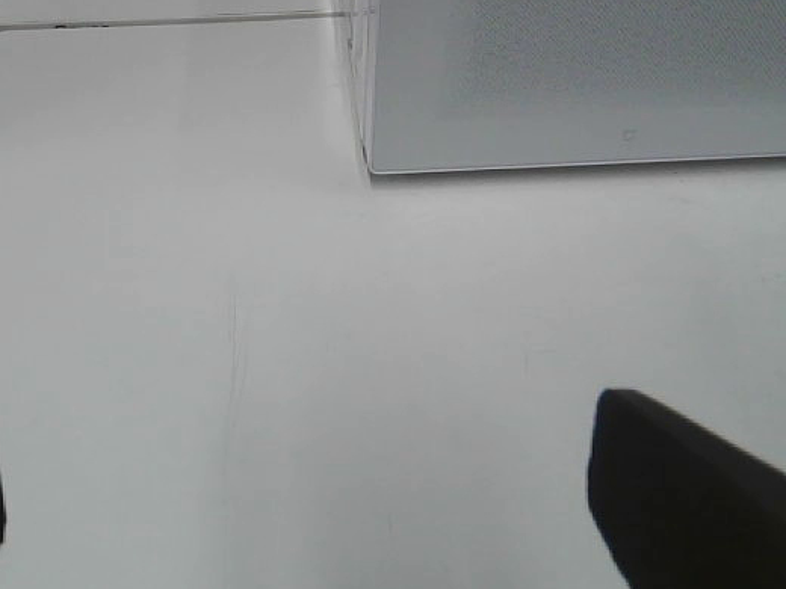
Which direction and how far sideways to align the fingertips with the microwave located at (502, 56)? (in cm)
right 13.0 centimetres
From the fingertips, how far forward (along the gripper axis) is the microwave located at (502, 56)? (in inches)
approx. 14.7 inches
